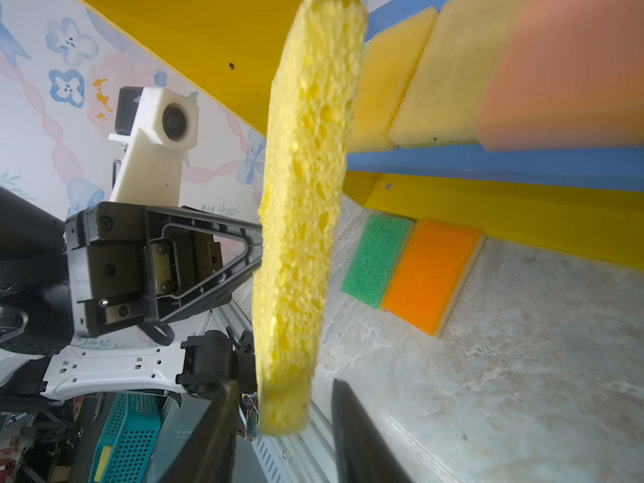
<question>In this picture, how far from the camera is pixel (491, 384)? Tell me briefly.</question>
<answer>The estimated depth of pixel (491, 384) from the camera is 27 centimetres.</answer>
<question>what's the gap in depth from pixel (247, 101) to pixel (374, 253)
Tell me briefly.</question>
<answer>The range offset of pixel (374, 253) beyond pixel (247, 101) is 9 centimetres.</answer>
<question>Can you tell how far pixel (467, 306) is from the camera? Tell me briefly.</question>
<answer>The range from the camera to pixel (467, 306) is 31 centimetres.</answer>
